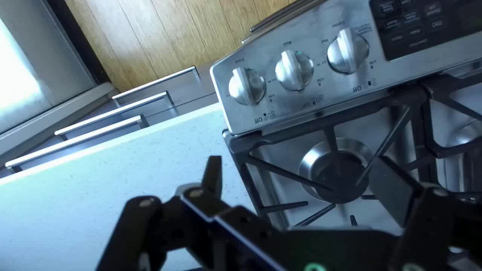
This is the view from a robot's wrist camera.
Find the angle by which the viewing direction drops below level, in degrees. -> 64°
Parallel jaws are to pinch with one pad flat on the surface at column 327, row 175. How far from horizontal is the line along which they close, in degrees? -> 76°
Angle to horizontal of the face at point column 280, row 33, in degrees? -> 20°
